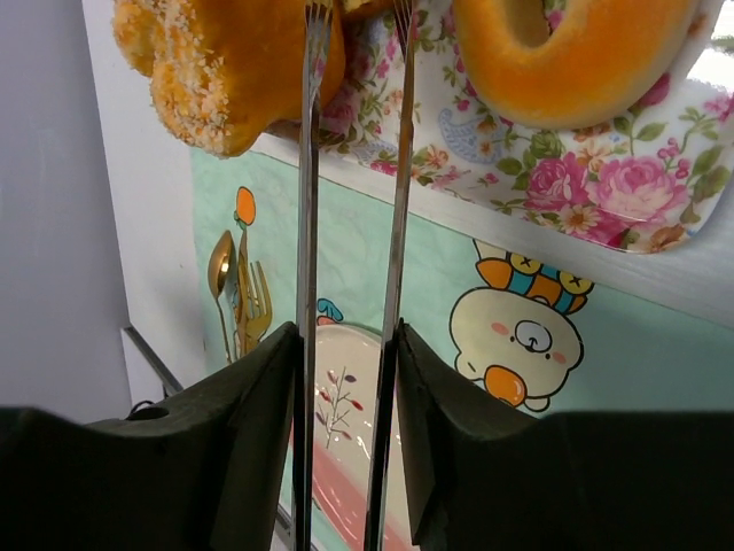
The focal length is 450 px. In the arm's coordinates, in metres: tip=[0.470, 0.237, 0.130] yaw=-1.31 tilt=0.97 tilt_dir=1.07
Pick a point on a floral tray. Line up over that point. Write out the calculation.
Floral tray: pixel (633, 183)
Going straight down, the gripper lands at: (514, 275)
Gap right in the image ≈ 0.047 m
Gap up in the image ≈ 0.048 m
Image right, in the arm's axes = (cos(yaw), sin(yaw)) = (cos(-1.31), sin(-1.31)) = (0.258, -0.966)
Image up, in the arm's axes = (-sin(yaw), cos(yaw)) = (0.966, 0.258)
Move = gap right * image right + gap up * image up = 0.047 * (0.258, -0.966) + 0.048 * (0.966, 0.258) = (0.058, -0.033) m
Target = tip + move = (0.470, 0.237) + (0.058, -0.033) = (0.528, 0.204) m
Length of the move = sqrt(0.058^2 + (-0.033)^2) = 0.067 m
Lined up to begin with (within 0.02 m)? 0.067 >= 0.02, so no
